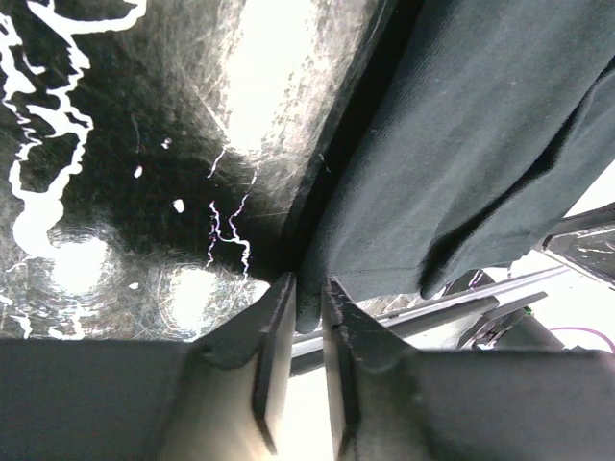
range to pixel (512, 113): 15.1 centimeters
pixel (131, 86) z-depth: 7.4 centimeters
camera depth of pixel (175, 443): 3.8 centimeters
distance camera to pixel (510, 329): 44.5 centimeters
